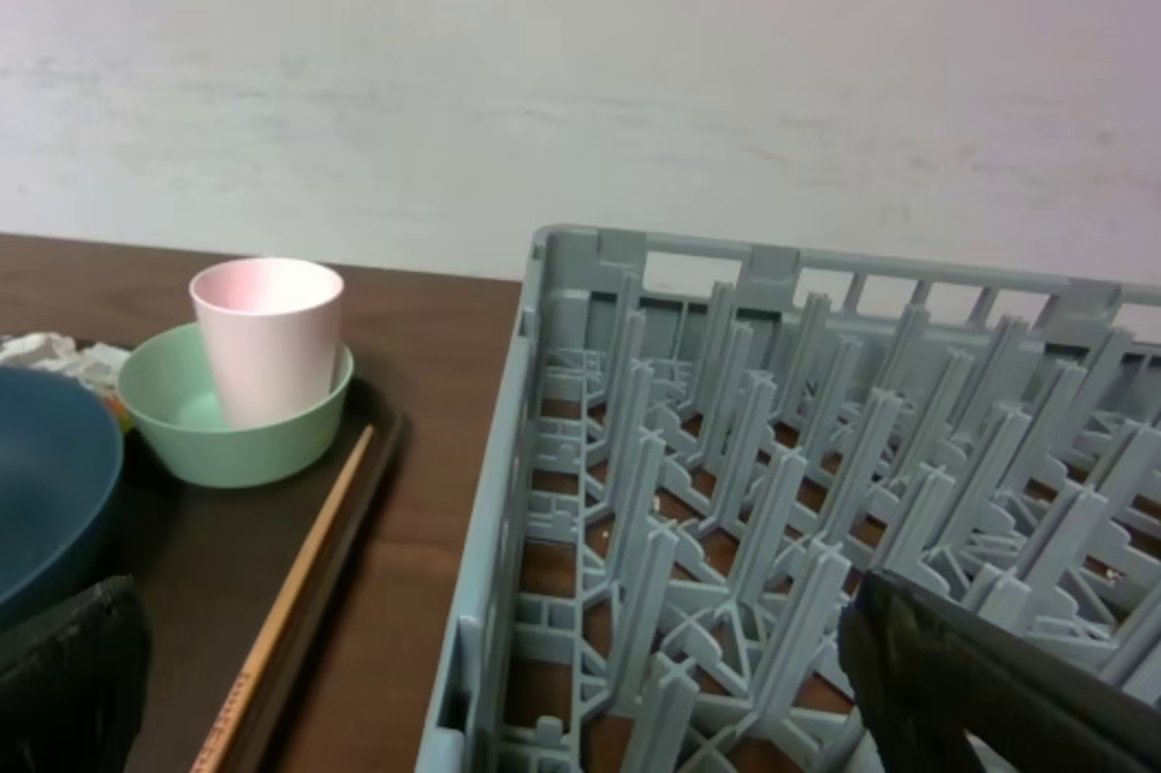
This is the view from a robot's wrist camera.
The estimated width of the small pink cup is 6.6cm.
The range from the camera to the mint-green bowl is 33.5cm.
